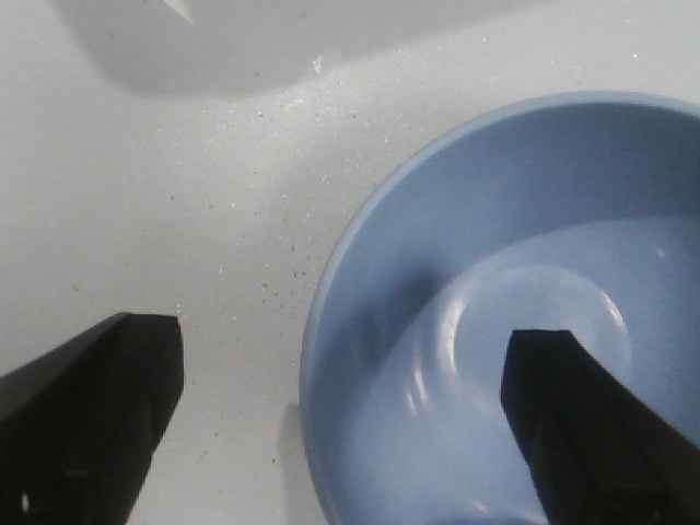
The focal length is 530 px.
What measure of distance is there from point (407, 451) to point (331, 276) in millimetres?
68

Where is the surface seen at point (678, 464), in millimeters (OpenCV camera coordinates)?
(43, 30, 71)

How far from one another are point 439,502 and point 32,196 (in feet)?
0.592

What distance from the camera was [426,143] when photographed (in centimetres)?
18.8

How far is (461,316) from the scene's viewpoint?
7.14 inches

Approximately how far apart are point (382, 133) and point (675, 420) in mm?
130

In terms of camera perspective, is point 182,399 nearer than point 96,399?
No

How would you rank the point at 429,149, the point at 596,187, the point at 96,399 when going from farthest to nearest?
the point at 596,187 → the point at 429,149 → the point at 96,399

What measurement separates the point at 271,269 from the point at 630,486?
5.52 inches

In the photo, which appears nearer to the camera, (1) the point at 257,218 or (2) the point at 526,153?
(2) the point at 526,153

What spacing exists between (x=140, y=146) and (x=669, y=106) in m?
0.170

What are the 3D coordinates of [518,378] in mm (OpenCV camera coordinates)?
(32, 26, 101)

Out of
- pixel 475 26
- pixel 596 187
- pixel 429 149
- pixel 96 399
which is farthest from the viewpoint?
pixel 475 26

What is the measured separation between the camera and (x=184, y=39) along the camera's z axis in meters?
0.201

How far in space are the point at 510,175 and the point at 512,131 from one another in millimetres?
22

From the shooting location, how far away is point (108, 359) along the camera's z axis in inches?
3.59

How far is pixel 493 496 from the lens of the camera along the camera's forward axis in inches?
6.98

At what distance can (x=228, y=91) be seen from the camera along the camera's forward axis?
7.79 inches

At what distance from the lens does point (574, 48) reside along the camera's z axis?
0.184 metres

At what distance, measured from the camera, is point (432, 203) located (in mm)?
149

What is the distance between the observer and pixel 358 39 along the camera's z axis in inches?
7.61

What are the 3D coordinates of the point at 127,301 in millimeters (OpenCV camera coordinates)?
(-82, 23, 197)
